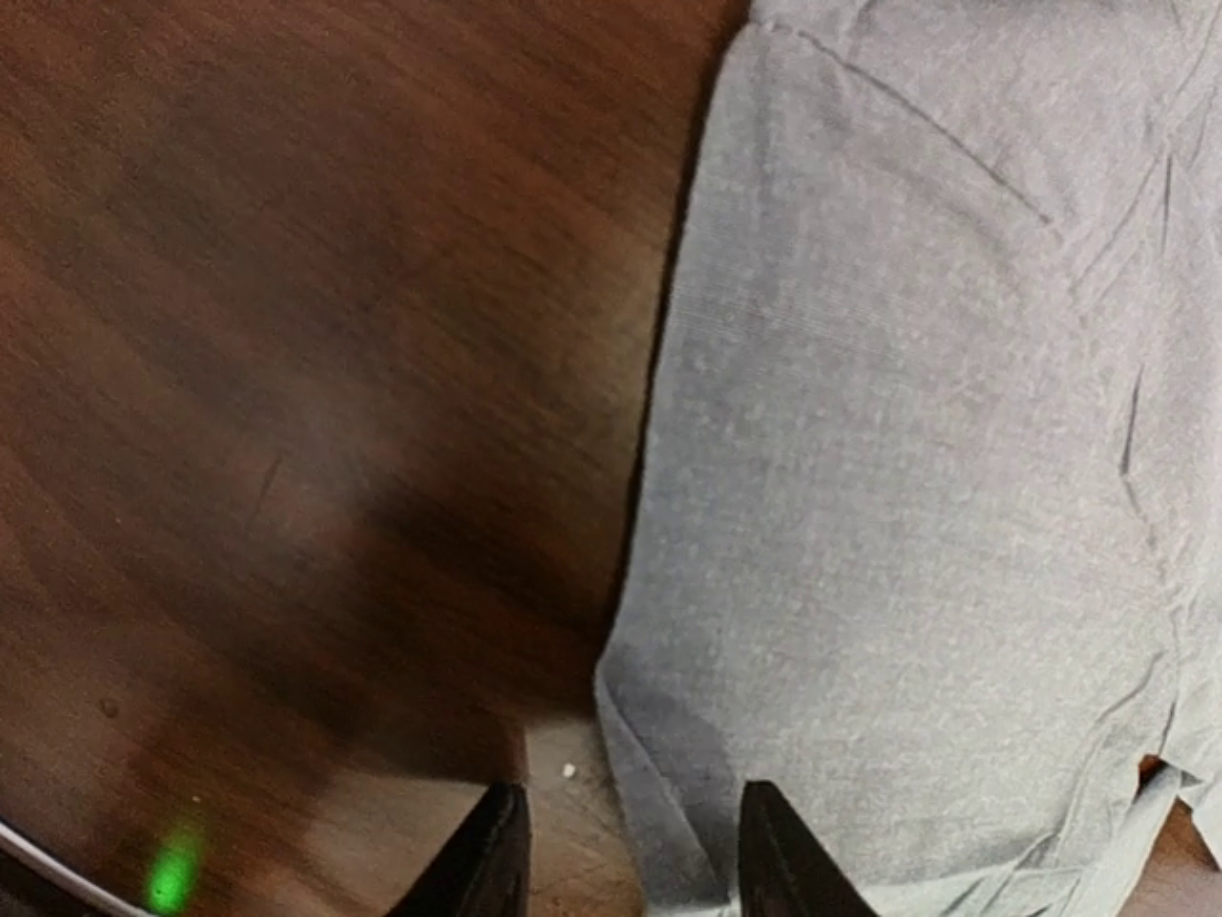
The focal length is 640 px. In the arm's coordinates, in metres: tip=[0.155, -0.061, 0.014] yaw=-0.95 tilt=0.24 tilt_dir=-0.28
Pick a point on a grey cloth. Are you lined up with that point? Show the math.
Grey cloth: pixel (923, 602)
Going straight down, the gripper lands at: (626, 781)
Offset right in the image ~ 0.049 m
Offset up in the image ~ 0.031 m
Image right, in the arm's axes = (cos(yaw), sin(yaw)) = (cos(-0.95), sin(-0.95)) = (0.582, -0.813)
Image up, in the arm's axes = (-sin(yaw), cos(yaw)) = (0.813, 0.582)
Move = offset right * image right + offset up * image up = 0.049 * (0.582, -0.813) + 0.031 * (0.813, 0.582) = (0.054, -0.022) m
New position = tip + move = (0.155, -0.061) + (0.054, -0.022) = (0.209, -0.083) m
Length of the move = sqrt(0.054**2 + (-0.022)**2) = 0.058 m
Lined up (within 0.02 m)? 0.058 >= 0.02, so no
